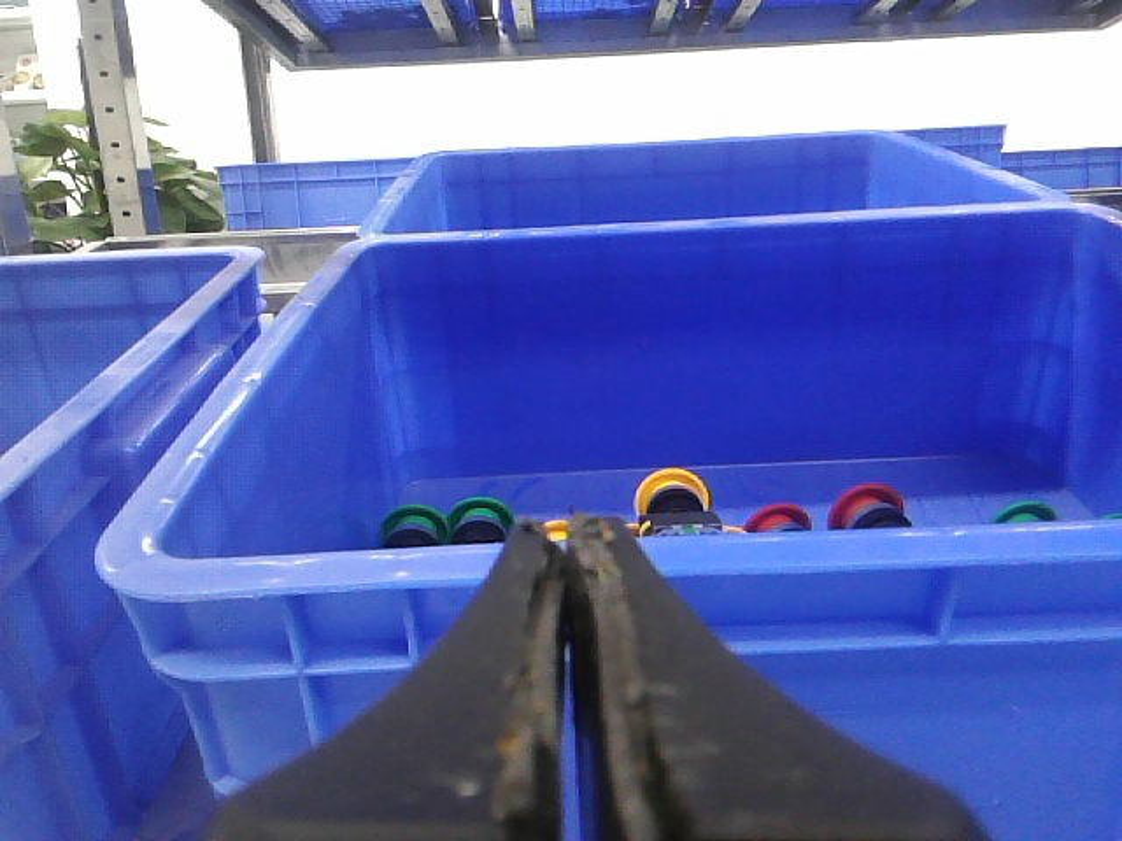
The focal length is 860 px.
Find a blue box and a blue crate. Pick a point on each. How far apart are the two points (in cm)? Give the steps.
Blue box: at (863, 170), depth: about 76.3 cm
Blue crate: at (76, 726), depth: about 29.1 cm
Offset in the image plane: about 52.2 cm
Depth offset = 76.3 - 29.1 = 47.2 cm
Straight-line distance = sqrt(offset in the image plane^2 + depth offset^2) = sqrt(52.2^2 + 47.2^2) = 70.4 cm
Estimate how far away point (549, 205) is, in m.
0.776
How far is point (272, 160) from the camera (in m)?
2.036
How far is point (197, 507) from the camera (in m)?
0.253
